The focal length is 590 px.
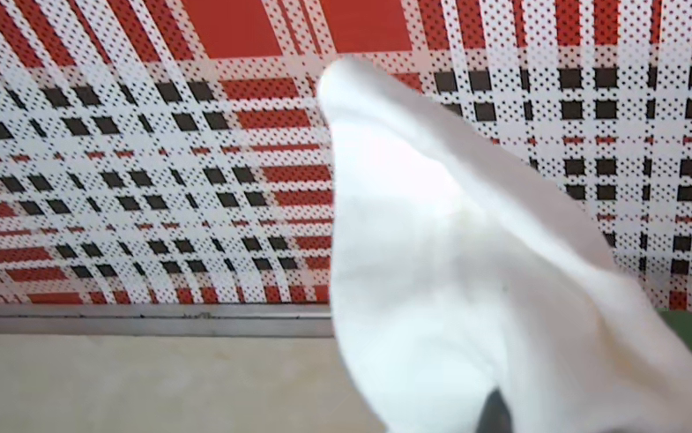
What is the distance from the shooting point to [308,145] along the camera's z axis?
0.609 metres

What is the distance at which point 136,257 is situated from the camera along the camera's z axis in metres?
0.810

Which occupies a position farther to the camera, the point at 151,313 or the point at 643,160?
the point at 151,313

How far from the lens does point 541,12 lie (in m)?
0.426

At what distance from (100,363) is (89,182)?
0.610 ft

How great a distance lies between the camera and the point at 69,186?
2.438 feet

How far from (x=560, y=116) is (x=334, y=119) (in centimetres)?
41.2

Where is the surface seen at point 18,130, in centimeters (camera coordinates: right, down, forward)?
(-29.8, -8.7, 69.5)

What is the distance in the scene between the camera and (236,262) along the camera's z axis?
0.776 metres

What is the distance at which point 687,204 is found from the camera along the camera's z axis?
20.40 inches

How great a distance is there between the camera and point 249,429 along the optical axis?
669 millimetres

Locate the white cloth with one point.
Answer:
[469, 272]

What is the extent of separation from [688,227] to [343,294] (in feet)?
1.754

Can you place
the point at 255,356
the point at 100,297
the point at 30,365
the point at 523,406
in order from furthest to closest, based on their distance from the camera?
the point at 100,297, the point at 30,365, the point at 255,356, the point at 523,406

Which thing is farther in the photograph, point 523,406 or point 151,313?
point 151,313

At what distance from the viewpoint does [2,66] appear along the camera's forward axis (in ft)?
2.086

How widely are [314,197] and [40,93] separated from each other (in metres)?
0.257

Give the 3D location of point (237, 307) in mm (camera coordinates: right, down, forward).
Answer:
(-113, 92, 805)
